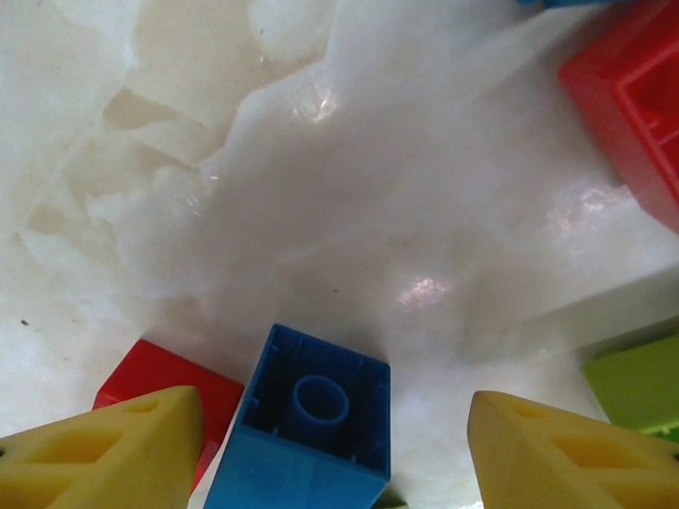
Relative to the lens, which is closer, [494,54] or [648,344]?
[494,54]

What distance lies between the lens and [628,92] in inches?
2.01

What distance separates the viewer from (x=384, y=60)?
0.073 metres

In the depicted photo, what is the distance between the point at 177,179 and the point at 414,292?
57mm

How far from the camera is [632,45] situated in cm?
5.4

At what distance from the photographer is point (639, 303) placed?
0.090m

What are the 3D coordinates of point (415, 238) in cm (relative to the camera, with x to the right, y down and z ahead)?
(1.8, -0.4, 8.9)

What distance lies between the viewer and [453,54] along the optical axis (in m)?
0.071

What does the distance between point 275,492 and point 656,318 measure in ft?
0.296

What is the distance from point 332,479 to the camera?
8.0 cm

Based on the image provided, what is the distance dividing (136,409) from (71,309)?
0.153ft

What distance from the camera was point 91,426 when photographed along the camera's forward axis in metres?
0.071

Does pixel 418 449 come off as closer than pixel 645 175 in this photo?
No

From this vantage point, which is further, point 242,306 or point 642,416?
point 242,306

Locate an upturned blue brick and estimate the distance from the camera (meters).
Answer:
(307, 429), 0.086 meters

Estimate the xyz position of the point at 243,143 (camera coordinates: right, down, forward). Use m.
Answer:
(-0.018, -0.023, 0.083)

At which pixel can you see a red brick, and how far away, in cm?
(159,371), 10.9 cm

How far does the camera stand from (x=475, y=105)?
0.245 feet
